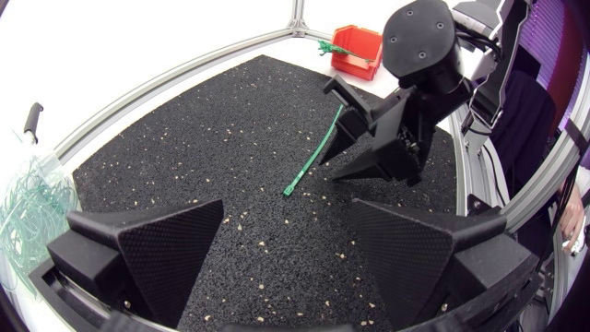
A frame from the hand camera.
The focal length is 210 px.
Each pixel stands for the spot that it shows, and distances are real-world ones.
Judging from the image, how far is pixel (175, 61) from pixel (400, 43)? 0.565 meters
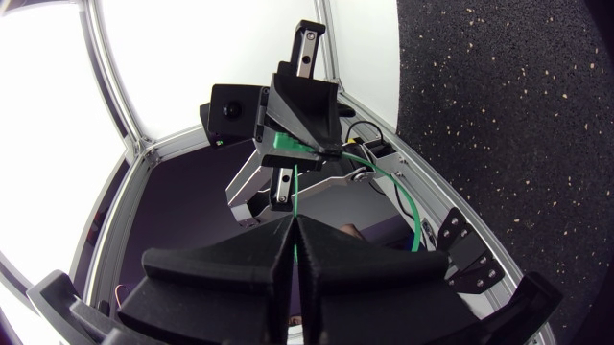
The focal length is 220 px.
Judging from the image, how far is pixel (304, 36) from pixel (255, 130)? 0.088 meters
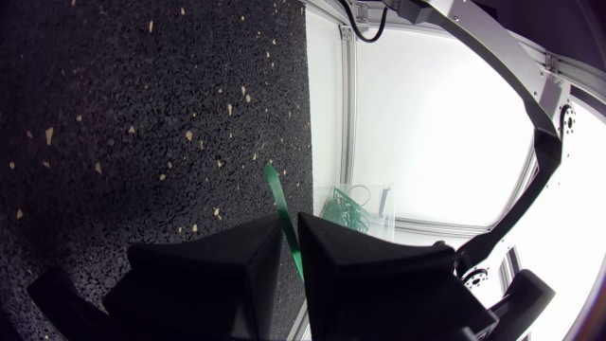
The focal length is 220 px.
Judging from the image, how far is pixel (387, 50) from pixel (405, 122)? 0.232 meters
